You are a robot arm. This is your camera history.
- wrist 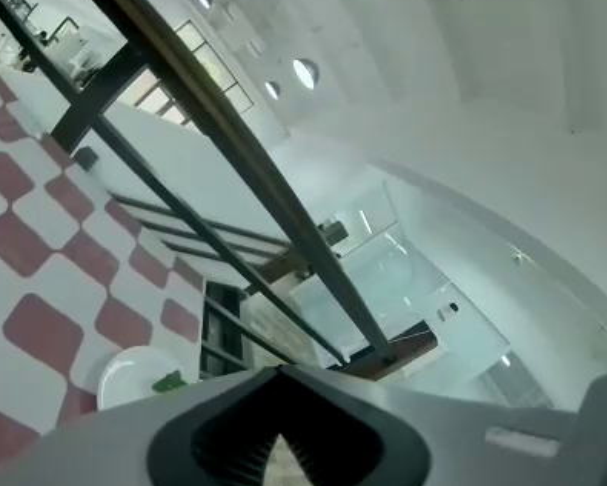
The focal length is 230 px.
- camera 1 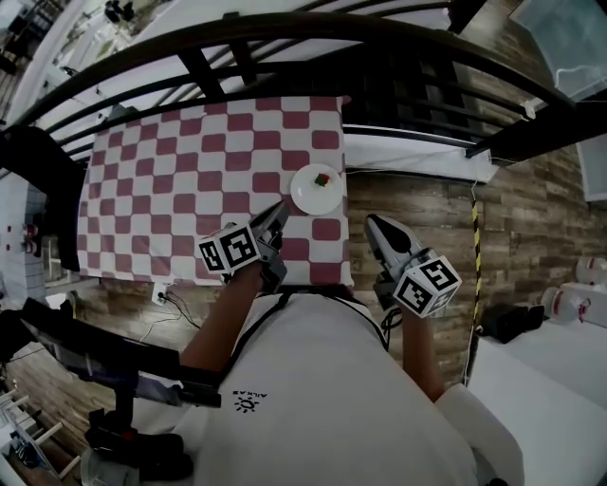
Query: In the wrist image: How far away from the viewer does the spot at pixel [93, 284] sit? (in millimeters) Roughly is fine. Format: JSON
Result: {"estimate_mm": 245}
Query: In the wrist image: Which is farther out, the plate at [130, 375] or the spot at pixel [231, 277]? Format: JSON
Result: {"estimate": "spot at pixel [231, 277]"}
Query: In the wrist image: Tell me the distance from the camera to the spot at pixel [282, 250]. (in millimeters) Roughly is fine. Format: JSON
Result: {"estimate_mm": 2610}
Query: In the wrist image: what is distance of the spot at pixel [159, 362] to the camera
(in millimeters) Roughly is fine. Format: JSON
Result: {"estimate_mm": 273}
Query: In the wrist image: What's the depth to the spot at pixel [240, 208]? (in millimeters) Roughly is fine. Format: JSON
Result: {"estimate_mm": 2287}
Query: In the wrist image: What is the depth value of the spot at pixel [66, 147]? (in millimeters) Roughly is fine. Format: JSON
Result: {"estimate_mm": 355}
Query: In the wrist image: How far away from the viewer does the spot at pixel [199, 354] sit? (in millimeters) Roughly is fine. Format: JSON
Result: {"estimate_mm": 357}
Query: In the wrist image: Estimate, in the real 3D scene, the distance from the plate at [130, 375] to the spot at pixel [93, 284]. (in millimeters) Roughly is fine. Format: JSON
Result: {"estimate_mm": 142}
